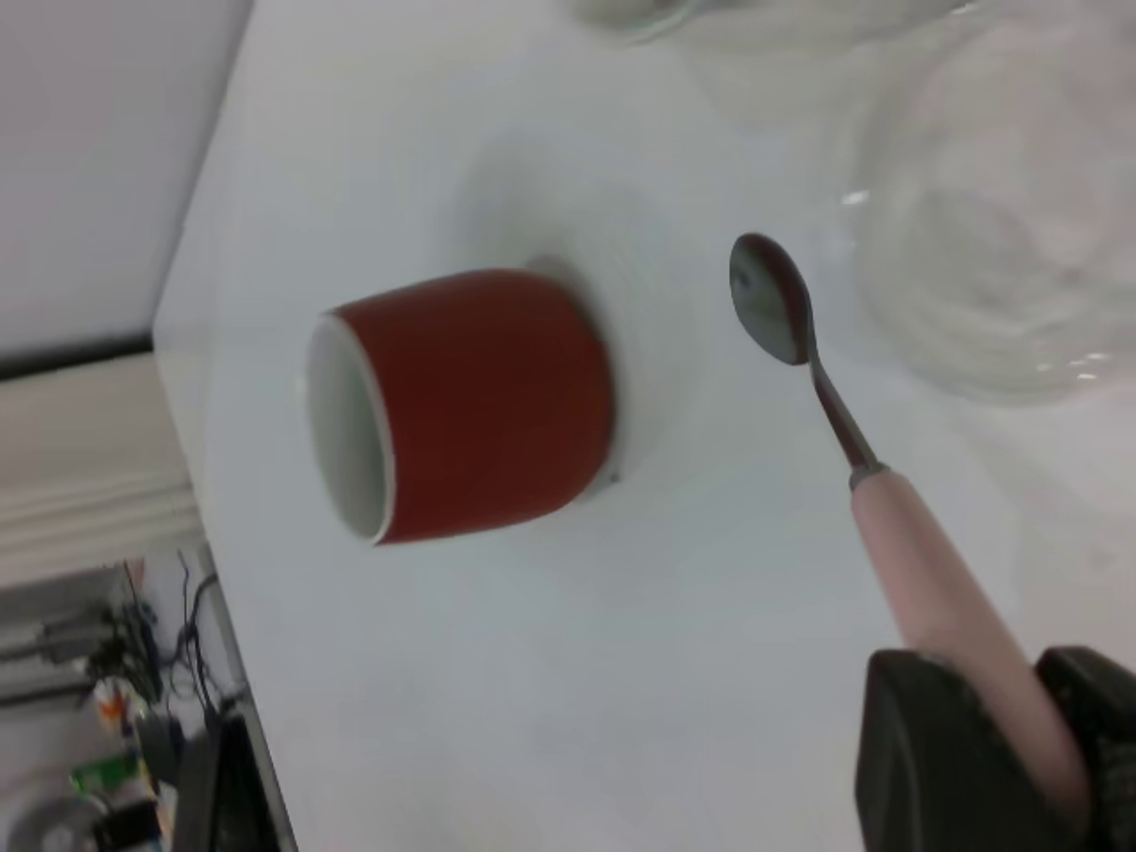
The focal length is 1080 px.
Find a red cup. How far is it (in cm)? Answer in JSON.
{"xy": [464, 398], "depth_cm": 34.2}
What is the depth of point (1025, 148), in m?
0.233
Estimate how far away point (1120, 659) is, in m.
0.238
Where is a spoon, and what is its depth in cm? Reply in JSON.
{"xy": [945, 616], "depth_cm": 12.4}
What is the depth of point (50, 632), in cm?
195.3
